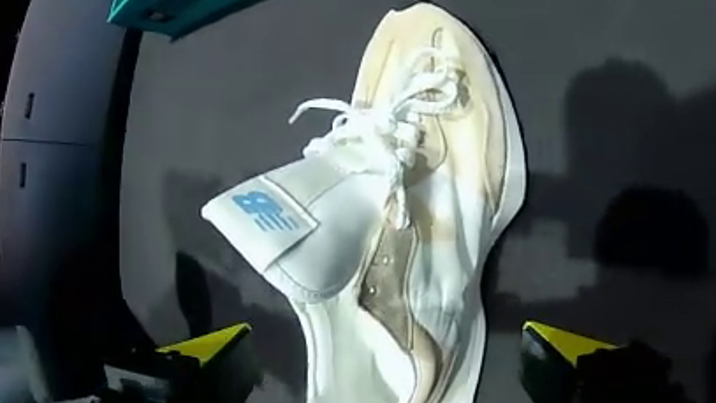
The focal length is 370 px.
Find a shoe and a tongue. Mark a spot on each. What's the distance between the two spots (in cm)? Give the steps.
Shoe: pixel (373, 231), depth: about 16.2 cm
Tongue: pixel (303, 222), depth: about 14.3 cm
Difference in the image plane: about 2.7 cm
Depth difference = 16.2 - 14.3 = 1.9 cm
Distance = sqrt(difference in the image plane^2 + depth difference^2) = sqrt(2.7^2 + 1.9^2) = 3.3 cm
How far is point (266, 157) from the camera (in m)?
0.38
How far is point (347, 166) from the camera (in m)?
0.17
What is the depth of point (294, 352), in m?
0.36
